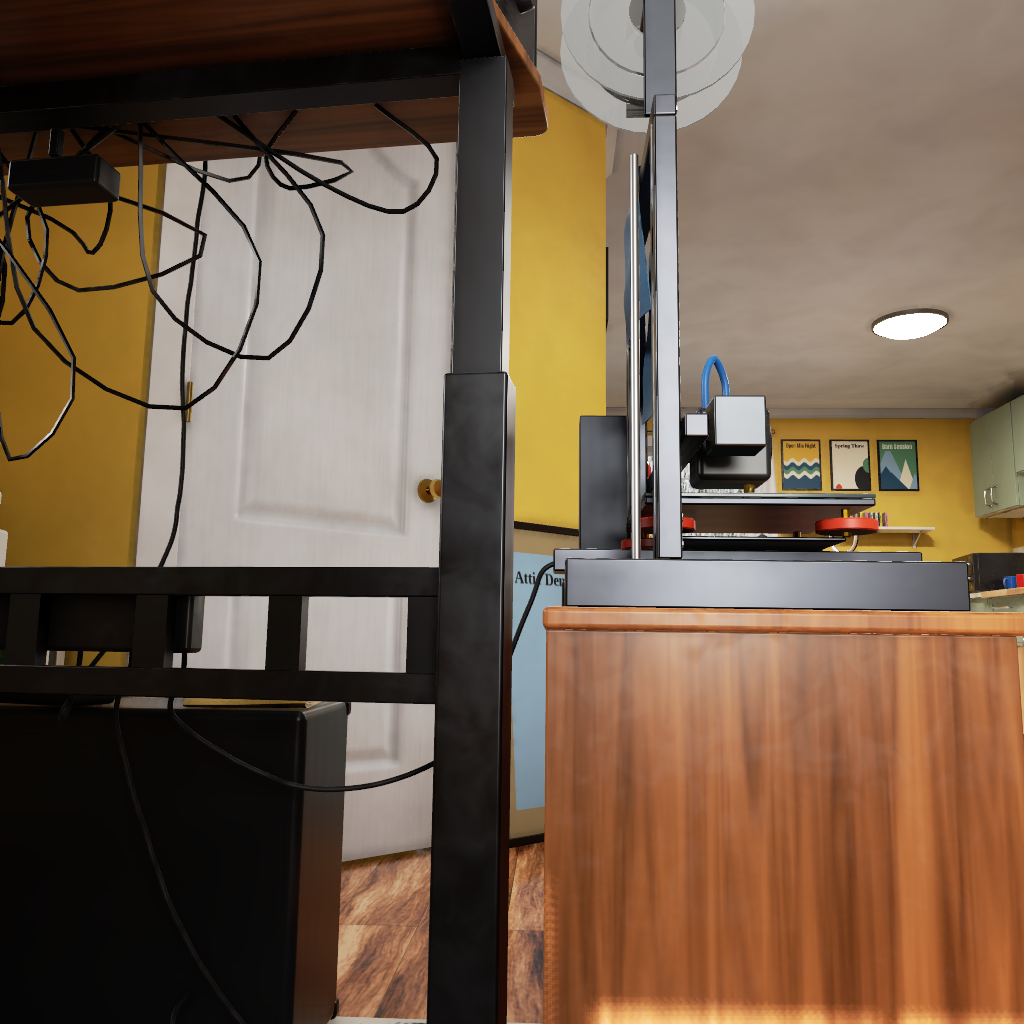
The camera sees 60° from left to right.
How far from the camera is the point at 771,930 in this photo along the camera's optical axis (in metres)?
0.661

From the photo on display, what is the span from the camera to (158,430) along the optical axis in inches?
74.75

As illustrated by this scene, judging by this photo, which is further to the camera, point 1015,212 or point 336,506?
point 1015,212

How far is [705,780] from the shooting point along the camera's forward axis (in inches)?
26.74

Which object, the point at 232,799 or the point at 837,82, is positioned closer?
the point at 232,799

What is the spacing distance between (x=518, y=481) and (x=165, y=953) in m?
1.725

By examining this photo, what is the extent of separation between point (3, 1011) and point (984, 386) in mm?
6646

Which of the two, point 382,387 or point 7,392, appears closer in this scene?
point 7,392

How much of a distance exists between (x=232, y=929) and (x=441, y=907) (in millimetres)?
355

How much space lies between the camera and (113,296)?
1.935 m

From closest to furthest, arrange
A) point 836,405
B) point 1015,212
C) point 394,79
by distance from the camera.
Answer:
point 394,79 → point 1015,212 → point 836,405

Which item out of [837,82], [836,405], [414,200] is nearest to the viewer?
[414,200]

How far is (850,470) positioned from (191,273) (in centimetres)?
634.6

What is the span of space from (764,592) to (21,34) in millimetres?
965

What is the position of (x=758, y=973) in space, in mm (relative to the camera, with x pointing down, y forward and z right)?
(343, 657, 183)

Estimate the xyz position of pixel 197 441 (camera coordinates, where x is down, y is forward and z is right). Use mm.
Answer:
(-157, 1968, -701)

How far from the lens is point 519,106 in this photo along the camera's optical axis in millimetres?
1067

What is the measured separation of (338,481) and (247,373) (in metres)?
0.336

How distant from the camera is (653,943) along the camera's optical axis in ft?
2.177

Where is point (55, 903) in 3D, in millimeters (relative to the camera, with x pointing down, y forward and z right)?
(460, 1038, -537)

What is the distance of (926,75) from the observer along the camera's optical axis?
2.848 meters

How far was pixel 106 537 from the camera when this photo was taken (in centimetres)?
185.5

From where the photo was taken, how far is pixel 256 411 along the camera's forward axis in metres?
2.074
